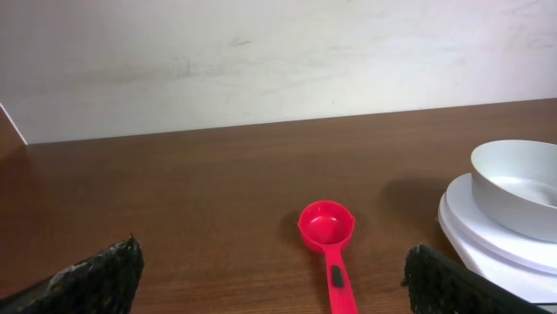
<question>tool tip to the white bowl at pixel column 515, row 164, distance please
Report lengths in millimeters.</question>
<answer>341 mm</answer>
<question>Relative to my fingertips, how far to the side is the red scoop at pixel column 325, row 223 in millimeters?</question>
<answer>53 mm to the right</answer>
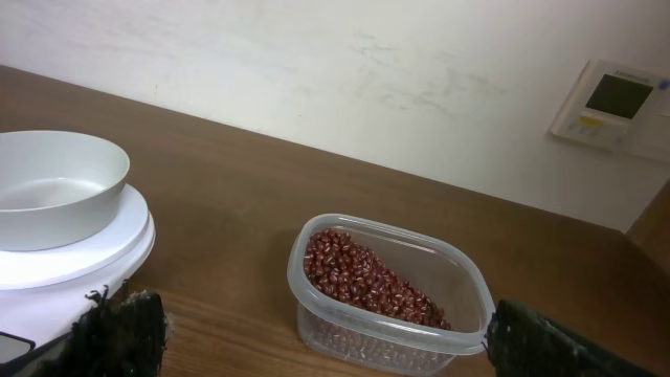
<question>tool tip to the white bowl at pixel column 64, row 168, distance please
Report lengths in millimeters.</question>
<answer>328 mm</answer>
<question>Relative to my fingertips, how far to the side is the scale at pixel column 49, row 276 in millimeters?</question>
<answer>198 mm to the left</answer>
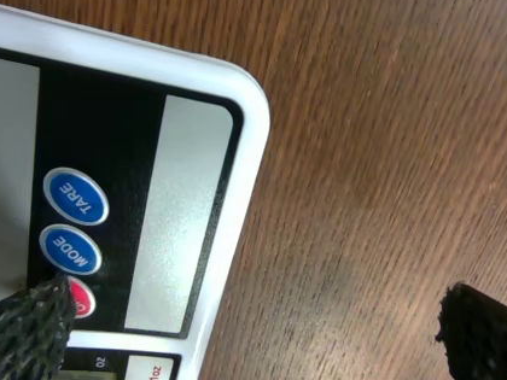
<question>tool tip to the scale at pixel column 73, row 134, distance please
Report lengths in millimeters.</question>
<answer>57 mm</answer>
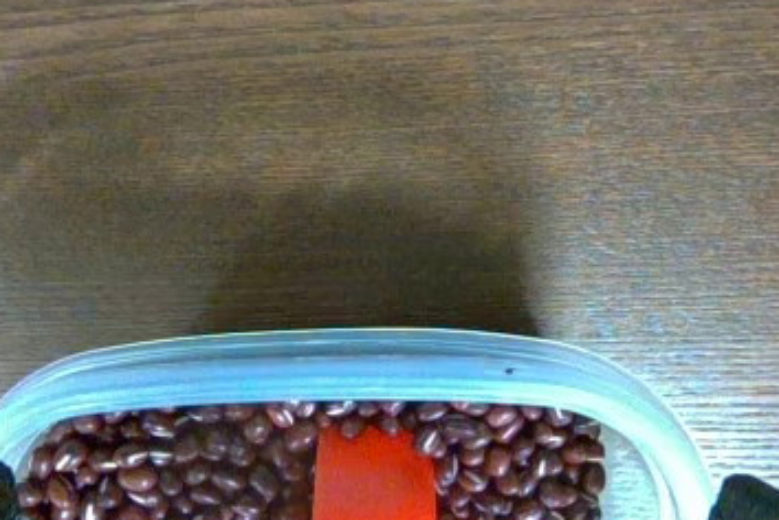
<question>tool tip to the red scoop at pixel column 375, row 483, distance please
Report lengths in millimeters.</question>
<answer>72 mm</answer>
